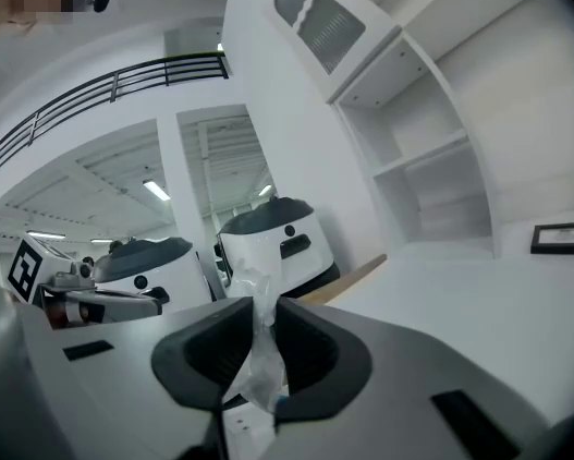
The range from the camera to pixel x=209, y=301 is 68.5 centimetres.
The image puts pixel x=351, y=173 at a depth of 76.0 centimetres.
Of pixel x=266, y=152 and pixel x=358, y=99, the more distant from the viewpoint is pixel x=266, y=152.
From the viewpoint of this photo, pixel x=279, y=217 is 75.0 centimetres away.
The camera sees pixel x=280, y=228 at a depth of 73.9 centimetres.
